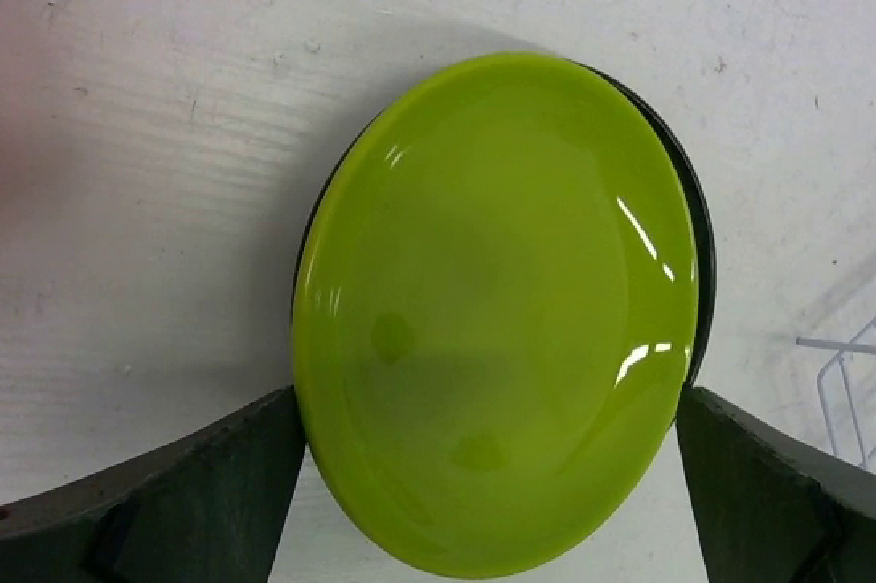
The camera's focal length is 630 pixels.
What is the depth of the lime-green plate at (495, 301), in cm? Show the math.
Actual size: about 15.0 cm
Edge pixels: (495, 55), (495, 575)
Apparent size = 575 - 55 = 520 px
Depth = focal length * actual size / apparent size = 630 * 15.0 / 520 = 18.2 cm
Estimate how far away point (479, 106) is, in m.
0.177
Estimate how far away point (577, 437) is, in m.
0.217
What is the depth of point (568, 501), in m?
0.210
